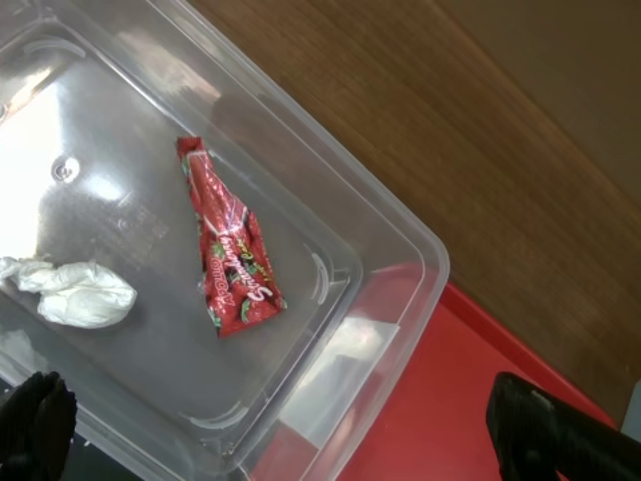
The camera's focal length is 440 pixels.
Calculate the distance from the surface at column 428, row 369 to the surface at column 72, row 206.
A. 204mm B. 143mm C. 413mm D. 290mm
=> D
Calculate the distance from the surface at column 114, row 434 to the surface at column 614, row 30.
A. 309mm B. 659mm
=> B
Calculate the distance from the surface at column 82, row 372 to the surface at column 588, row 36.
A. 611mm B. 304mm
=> A
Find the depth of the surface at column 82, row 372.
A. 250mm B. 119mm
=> A
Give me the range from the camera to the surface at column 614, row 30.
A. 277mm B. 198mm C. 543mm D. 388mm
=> C
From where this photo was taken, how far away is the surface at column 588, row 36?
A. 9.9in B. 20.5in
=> B
